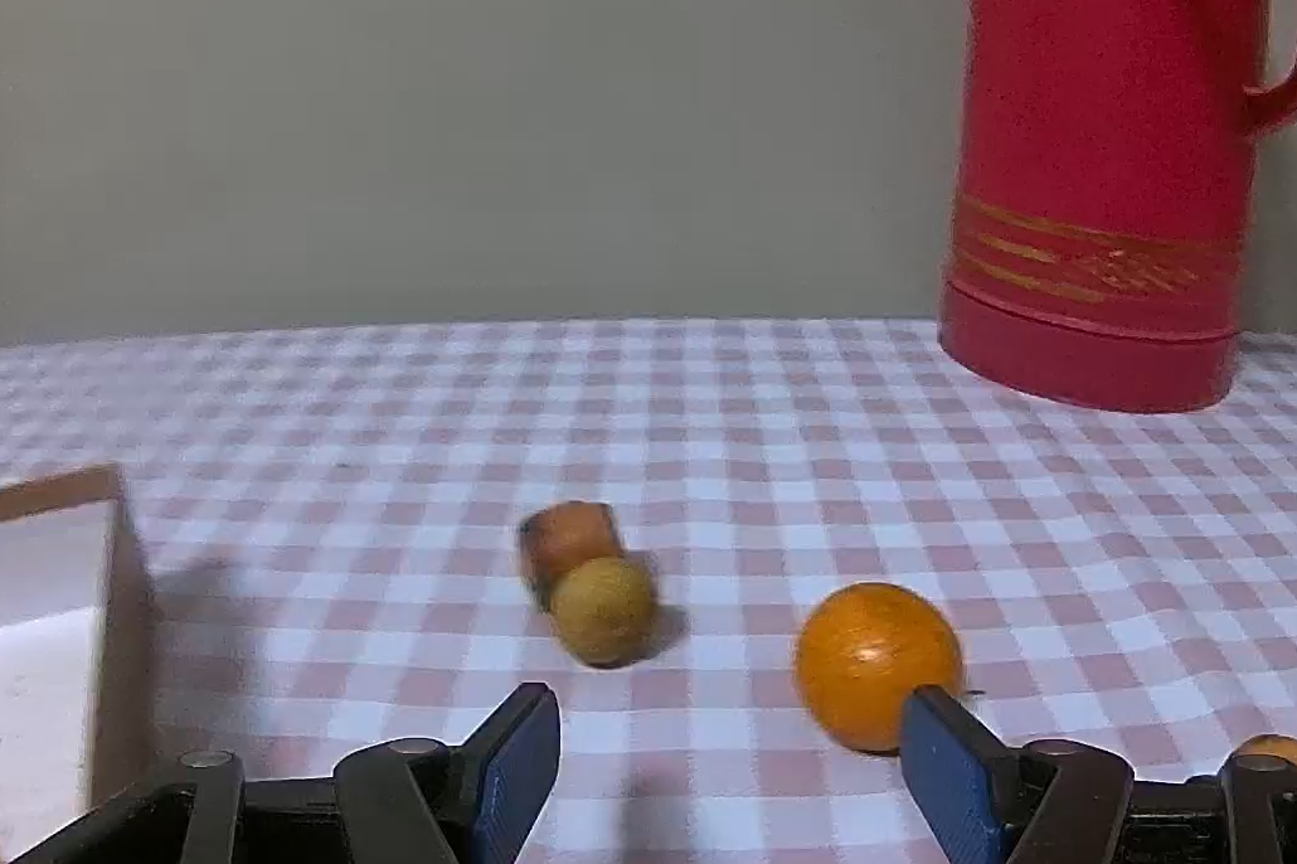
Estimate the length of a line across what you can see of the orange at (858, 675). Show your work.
Physical size ≈ 3.7 cm
Edges: (810, 719), (935, 607)
Size in the image = √((935 - 810)² + (719 - 607)²) = 168 px
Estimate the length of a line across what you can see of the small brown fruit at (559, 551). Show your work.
Physical size ≈ 2.7 cm
Edges: (522, 570), (613, 524)
Size in the image = √((613 - 522)² + (570 - 524)²) = 102 px
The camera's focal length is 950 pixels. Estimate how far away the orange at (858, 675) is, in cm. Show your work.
Distance = focal length × physical size / size in the image = 950 × 3.7 / 168 = 20.9 cm
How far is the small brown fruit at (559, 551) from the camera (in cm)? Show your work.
Distance = focal length × physical size / size in the image = 950 × 2.7 / 102 = 25.1 cm
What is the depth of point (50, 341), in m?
0.501
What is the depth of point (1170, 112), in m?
0.332
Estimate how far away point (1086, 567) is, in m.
0.275
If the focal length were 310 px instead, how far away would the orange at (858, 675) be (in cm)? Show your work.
Distance = focal length × physical size / size in the image = 310 × 3.7 / 168 = 6.8 cm
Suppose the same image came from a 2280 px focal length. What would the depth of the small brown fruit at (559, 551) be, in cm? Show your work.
Distance = focal length × physical size / size in the image = 2280 × 2.7 / 102 = 60.4 cm
